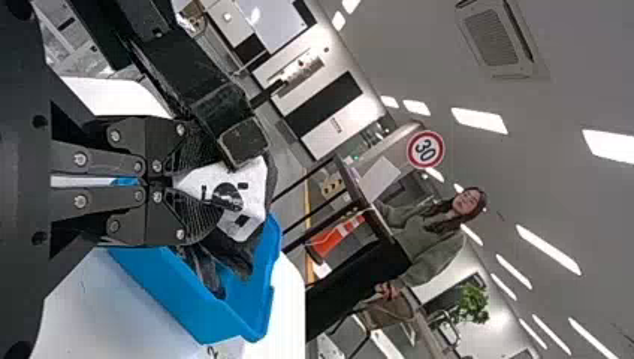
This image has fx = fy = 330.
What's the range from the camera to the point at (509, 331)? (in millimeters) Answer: about 7059 mm
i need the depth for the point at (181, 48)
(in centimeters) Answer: about 18.7 cm
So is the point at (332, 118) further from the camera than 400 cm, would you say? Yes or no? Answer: yes
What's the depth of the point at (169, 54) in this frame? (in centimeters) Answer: about 18.3 cm
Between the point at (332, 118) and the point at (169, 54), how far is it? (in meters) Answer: about 7.104 m
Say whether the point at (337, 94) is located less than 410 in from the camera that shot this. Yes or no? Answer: yes
